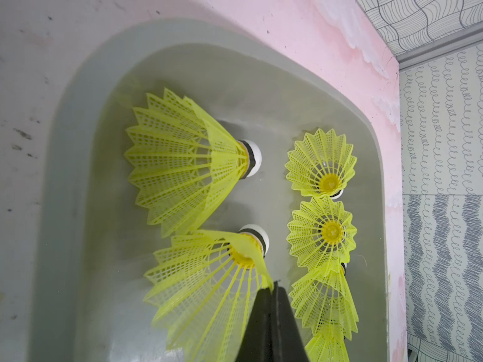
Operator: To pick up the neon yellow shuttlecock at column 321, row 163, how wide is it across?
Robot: Around 6.0 cm
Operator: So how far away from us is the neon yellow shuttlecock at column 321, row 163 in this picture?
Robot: Around 20.8 cm
